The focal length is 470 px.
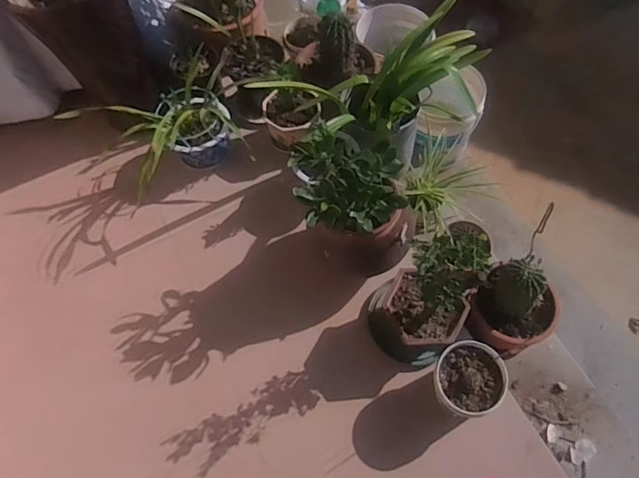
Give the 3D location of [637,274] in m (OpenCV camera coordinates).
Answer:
(1.193, 0.135, 1.661)

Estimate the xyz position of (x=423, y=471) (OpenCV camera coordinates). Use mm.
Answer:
(251, 549, 1138)

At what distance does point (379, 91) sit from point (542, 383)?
38.56 inches

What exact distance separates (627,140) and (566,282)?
0.665 metres

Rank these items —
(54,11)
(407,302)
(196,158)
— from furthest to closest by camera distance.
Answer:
1. (196,158)
2. (54,11)
3. (407,302)

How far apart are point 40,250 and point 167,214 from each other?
363 mm

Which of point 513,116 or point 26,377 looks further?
point 513,116

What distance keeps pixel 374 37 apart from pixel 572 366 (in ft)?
4.560

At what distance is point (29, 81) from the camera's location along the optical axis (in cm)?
158.7

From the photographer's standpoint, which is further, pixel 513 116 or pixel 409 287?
pixel 513 116

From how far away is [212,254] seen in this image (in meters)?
1.443

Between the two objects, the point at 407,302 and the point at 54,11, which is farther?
the point at 54,11

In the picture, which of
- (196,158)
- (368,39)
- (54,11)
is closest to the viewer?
(54,11)

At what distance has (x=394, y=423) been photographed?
1.178 metres

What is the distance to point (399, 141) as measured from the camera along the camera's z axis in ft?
4.725

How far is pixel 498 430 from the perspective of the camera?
1153 mm

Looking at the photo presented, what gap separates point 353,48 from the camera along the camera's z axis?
5.163ft

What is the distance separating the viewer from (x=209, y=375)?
1.292 metres

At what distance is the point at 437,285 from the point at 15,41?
4.615 ft

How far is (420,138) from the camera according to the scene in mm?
1606

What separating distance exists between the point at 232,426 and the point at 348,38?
1.201m

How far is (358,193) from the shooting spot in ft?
3.466

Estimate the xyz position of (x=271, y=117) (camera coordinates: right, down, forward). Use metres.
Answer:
(-0.144, -0.378, 1.477)
